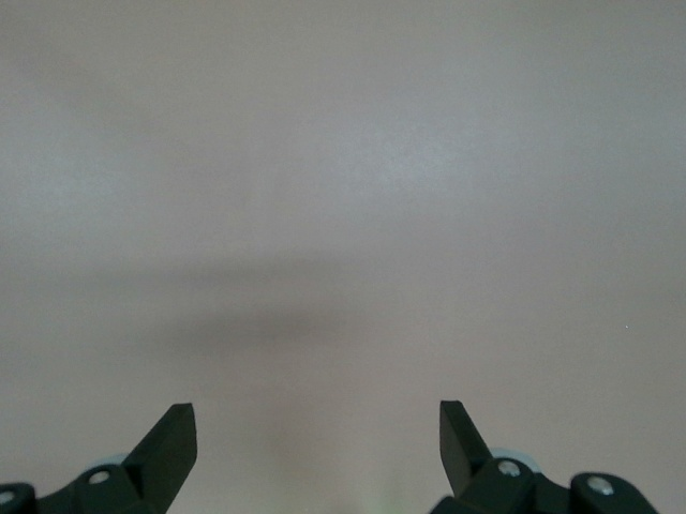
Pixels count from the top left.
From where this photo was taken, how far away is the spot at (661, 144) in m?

In camera coordinates, the spot at (661, 144) has a depth of 0.60 metres.

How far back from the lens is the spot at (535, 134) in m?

The spot at (535, 134) appears at a camera distance of 0.60 metres.

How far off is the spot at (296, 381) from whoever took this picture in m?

The distance from the camera to the spot at (296, 381) comes out to 0.66 metres.

